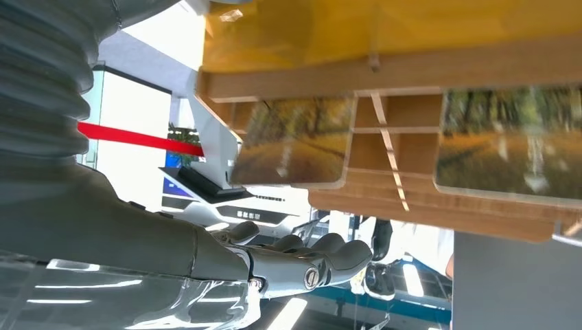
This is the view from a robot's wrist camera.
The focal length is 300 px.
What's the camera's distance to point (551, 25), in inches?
4.1 inches.
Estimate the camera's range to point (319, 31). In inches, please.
5.7 inches.
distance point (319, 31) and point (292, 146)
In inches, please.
2.4 inches.
